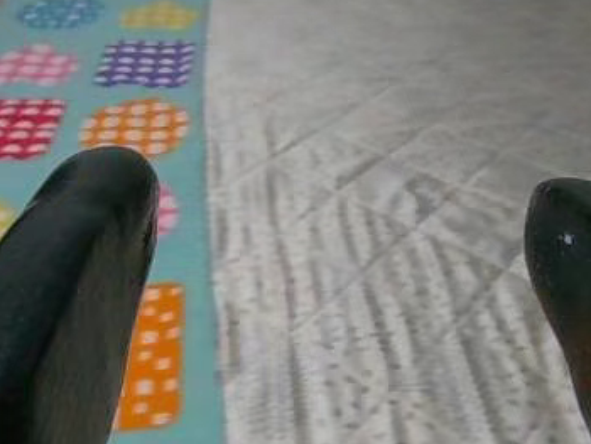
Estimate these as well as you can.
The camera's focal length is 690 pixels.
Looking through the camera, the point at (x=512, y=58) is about 40in away.
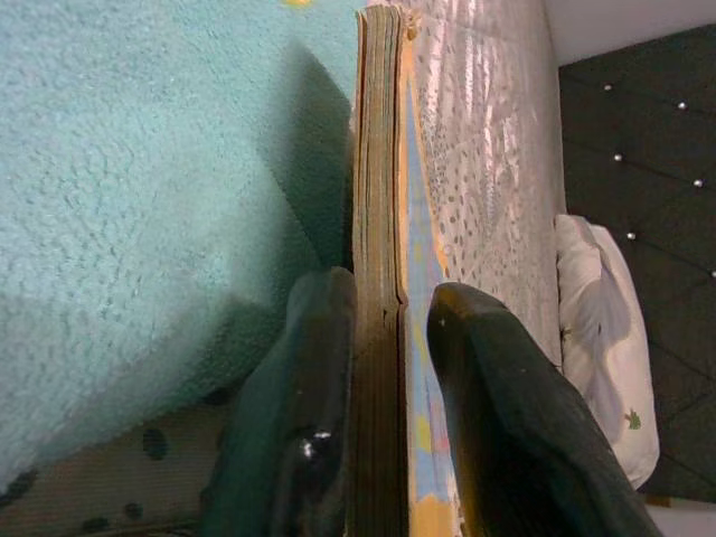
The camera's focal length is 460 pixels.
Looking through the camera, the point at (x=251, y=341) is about 4in away.
